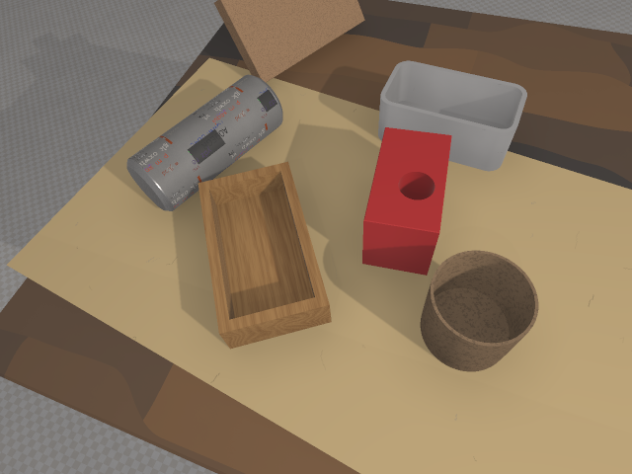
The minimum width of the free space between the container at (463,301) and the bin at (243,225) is 6cm.
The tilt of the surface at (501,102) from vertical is 0 deg.
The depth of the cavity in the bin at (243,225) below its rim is 2cm.
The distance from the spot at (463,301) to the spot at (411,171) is 10cm.
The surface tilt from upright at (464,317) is 90 deg.
